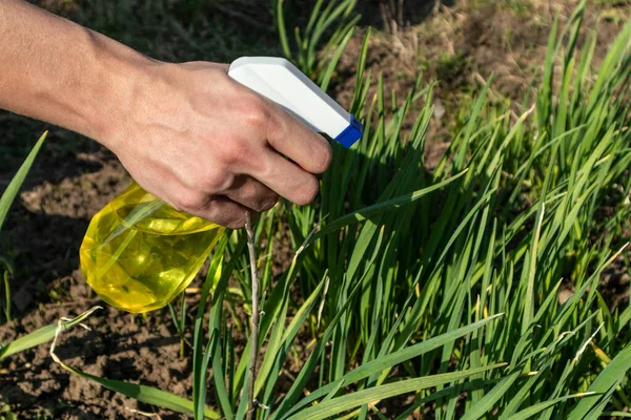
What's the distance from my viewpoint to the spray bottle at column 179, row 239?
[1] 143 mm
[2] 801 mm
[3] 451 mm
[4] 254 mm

2

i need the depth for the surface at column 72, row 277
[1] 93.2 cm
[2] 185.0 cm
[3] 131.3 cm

1

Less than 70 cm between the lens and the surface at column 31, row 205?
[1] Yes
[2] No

2

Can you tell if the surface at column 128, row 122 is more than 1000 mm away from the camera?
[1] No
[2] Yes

1

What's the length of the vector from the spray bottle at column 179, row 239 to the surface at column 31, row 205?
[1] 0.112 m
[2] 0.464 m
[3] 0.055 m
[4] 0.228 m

4

